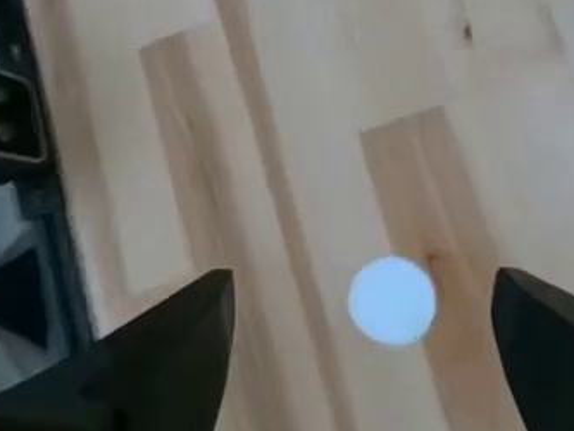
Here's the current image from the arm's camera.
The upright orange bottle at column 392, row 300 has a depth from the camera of 17.1 cm.
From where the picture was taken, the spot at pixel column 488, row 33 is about 22.3 cm away.
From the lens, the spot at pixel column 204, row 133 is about 25.8 cm away.
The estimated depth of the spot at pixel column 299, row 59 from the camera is 24.6 cm.
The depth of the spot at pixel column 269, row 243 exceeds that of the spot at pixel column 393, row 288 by 7.5 cm.
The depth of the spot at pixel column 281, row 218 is 24.5 cm.
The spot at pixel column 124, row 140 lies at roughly 27.0 cm from the camera.
